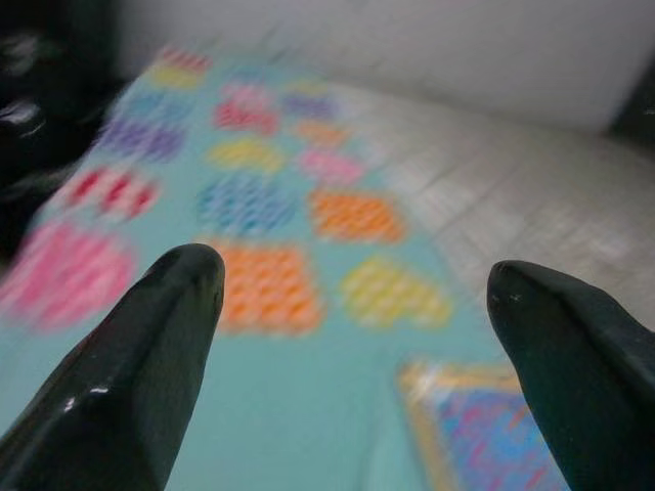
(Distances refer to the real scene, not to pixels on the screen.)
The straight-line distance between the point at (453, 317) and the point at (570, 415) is 42.0 centimetres.
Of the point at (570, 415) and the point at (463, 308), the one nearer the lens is the point at (570, 415).
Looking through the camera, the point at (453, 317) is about 47.6 centimetres away.
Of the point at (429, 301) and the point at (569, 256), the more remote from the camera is the point at (569, 256).
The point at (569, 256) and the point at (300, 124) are 57.7 centimetres apart.
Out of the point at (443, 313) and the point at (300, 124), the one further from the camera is the point at (300, 124).
